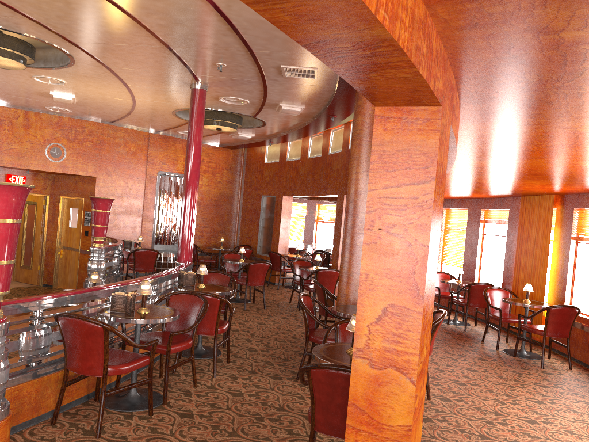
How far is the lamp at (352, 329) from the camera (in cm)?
337.5
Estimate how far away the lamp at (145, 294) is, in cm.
406.8
